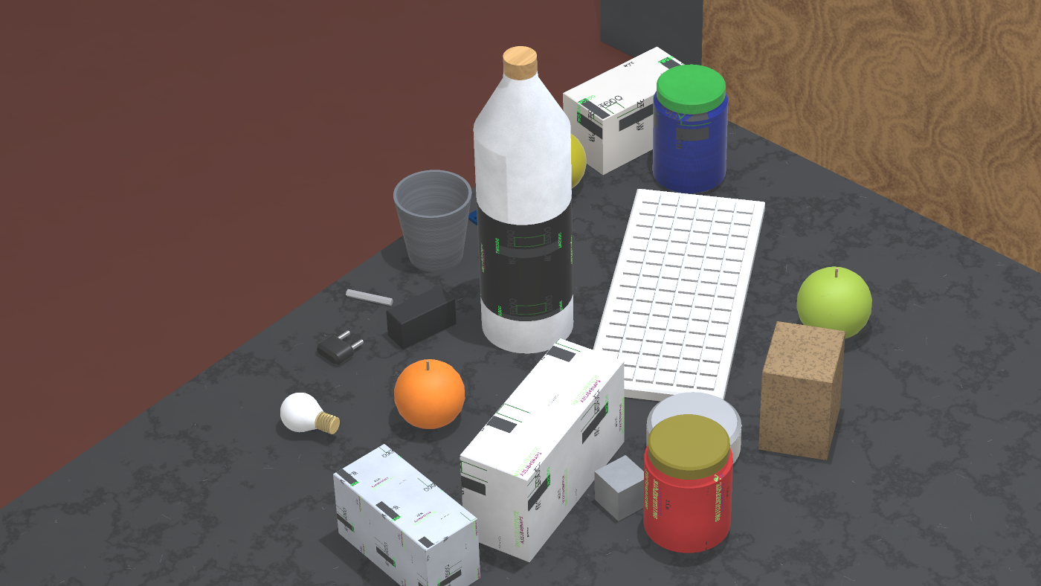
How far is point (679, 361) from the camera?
8.160 ft

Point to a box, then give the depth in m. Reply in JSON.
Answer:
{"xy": [617, 110], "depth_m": 2.699}

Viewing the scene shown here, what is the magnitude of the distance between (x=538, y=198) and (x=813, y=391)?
30.2cm

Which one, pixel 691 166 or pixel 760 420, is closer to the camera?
pixel 760 420

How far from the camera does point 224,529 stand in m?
2.350

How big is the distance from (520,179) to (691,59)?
1737 millimetres

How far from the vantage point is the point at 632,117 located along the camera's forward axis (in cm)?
271.6

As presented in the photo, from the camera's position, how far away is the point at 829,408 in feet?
7.738

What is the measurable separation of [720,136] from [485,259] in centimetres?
32.8

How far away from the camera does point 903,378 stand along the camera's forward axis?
97.74 inches

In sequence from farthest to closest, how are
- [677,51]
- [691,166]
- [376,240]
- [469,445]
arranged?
[677,51], [376,240], [691,166], [469,445]

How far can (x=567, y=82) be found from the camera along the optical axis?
13.575ft

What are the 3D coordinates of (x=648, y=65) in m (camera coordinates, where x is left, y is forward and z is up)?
(-0.133, 2.760, 0.236)

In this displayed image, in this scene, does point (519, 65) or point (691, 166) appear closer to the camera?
point (519, 65)

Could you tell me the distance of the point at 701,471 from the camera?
224.9 cm

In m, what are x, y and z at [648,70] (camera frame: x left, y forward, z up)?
(-0.132, 2.752, 0.230)

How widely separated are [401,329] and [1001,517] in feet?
1.922

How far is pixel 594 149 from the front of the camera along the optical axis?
107.22 inches
